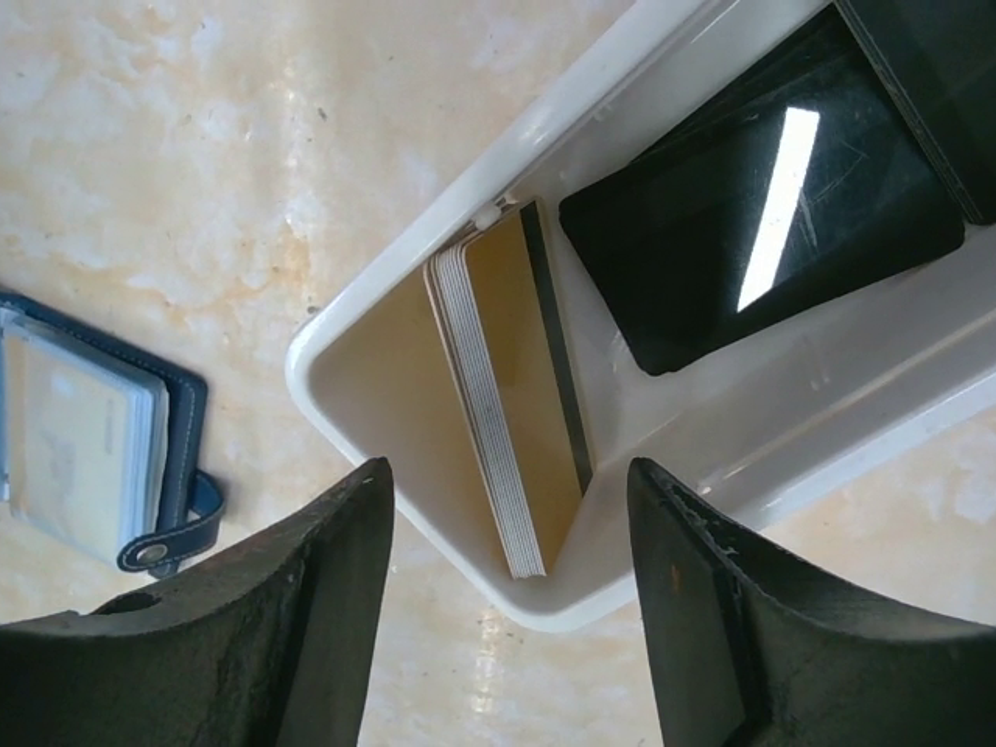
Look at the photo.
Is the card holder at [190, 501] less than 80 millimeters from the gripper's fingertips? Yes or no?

no

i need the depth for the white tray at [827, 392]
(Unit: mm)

155 millimeters

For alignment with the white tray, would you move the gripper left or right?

right

